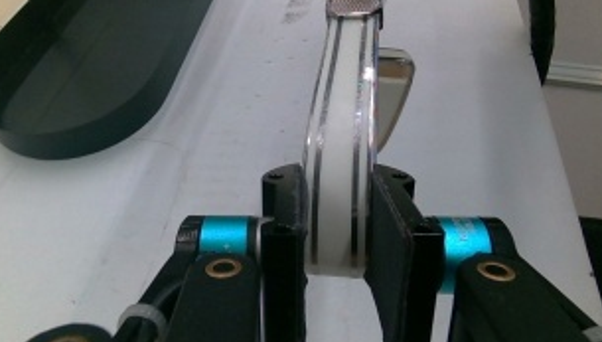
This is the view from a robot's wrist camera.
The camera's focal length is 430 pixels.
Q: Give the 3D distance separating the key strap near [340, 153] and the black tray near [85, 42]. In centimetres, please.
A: 39.0 cm.
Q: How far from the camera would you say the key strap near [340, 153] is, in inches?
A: 3.5 in.
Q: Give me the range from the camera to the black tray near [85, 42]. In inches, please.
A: 15.6 in.
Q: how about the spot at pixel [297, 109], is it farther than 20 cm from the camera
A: Yes.
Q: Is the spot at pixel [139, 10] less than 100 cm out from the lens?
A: Yes.
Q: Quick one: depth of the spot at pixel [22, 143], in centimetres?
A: 30.2 cm.
